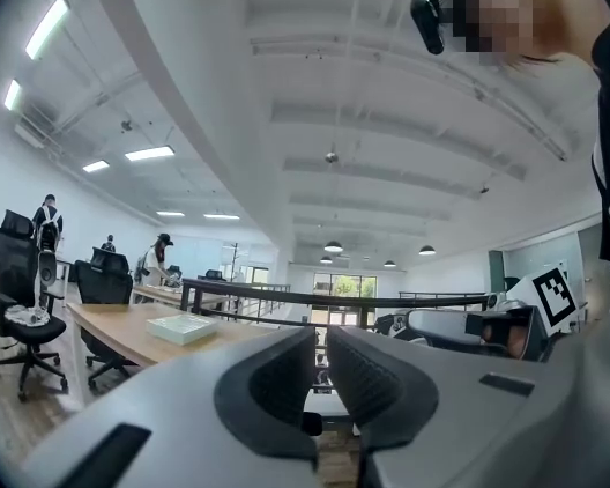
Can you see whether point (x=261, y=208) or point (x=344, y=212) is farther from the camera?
point (x=344, y=212)
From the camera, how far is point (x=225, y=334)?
approx. 94 cm
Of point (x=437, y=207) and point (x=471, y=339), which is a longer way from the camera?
point (x=437, y=207)
